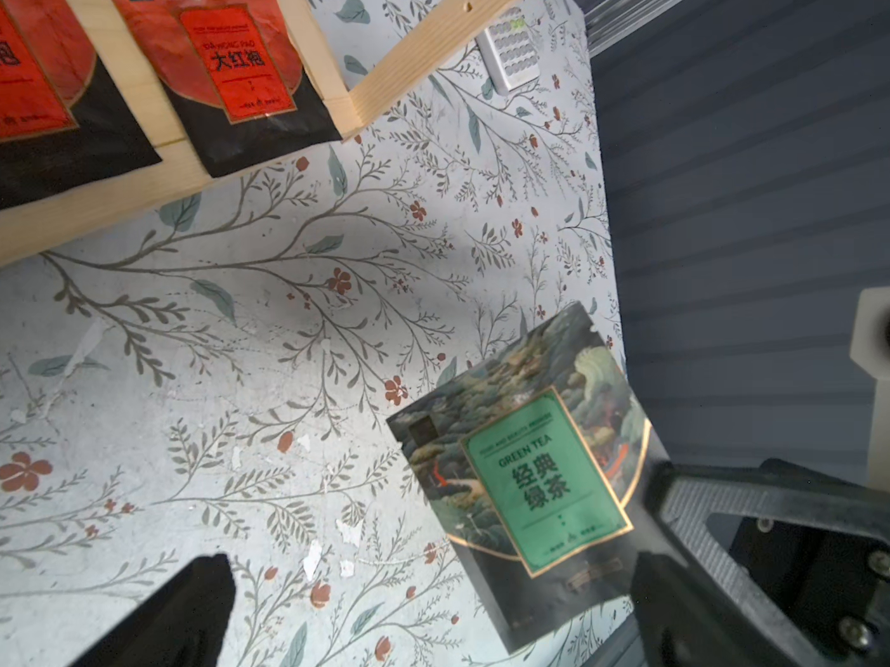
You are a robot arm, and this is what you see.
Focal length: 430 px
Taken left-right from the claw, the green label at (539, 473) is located 3.7 cm to the right.
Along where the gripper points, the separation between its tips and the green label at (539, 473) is 4.4 cm.
